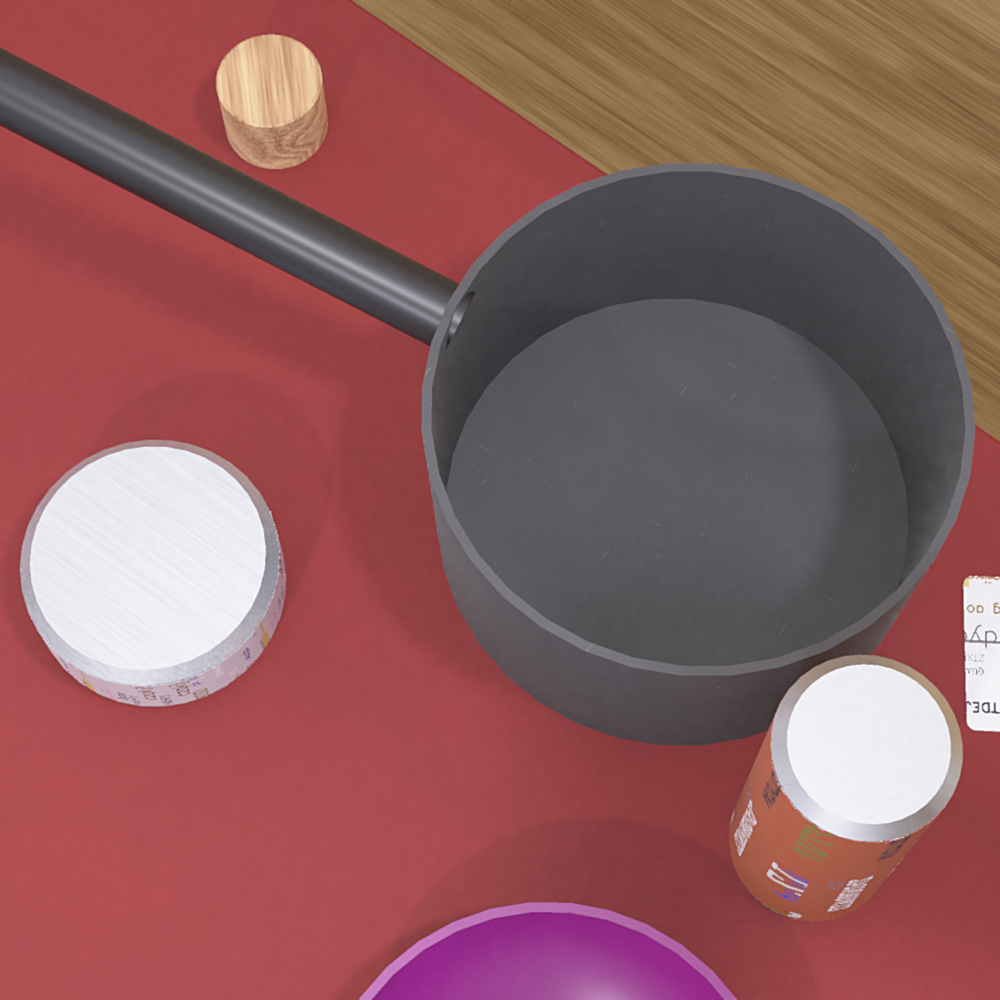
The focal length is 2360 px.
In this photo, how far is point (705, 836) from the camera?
776mm

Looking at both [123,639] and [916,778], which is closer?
[916,778]

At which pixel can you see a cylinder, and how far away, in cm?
(272, 101), 83.1 cm

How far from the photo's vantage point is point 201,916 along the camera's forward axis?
0.766 metres

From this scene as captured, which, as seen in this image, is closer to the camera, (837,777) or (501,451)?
(837,777)

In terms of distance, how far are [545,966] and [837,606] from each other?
158 mm

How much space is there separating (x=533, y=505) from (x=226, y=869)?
0.161 meters

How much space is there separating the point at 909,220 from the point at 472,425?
380 mm

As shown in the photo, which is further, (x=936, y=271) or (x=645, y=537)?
(x=936, y=271)

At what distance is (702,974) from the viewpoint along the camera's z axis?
72.9 cm

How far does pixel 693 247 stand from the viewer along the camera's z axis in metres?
0.801

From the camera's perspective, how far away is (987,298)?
3.720ft

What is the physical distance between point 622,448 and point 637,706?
0.113m

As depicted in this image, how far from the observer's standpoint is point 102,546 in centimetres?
77.3

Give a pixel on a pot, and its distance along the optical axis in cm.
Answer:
(633, 416), 82.2 cm

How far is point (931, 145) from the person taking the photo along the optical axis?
3.466 feet

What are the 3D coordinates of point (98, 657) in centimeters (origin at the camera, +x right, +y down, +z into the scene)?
(-12.9, 5.1, 76.0)

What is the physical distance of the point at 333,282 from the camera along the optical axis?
73.8cm

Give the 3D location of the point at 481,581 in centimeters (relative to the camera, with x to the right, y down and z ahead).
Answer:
(-0.6, 2.5, 71.6)
